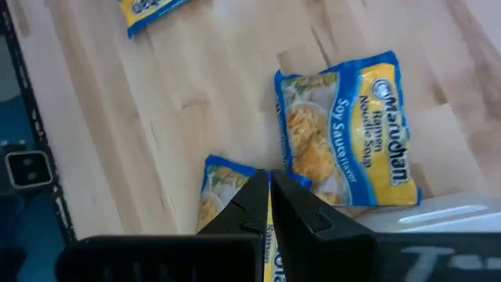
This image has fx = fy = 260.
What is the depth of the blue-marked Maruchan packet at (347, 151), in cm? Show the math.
True span: about 13.1 cm
Edge pixels: (333, 67), (357, 205)
Span in pixels = sqrt((357 - 333)^2 + (205 - 67)^2) = 140 px
Distance from the camera = focal length * true span / span in pixels = 260 * 13.1 / 140 = 24.3 cm
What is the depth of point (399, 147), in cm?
22.1
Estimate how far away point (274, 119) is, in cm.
27.1
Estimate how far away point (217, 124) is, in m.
0.285
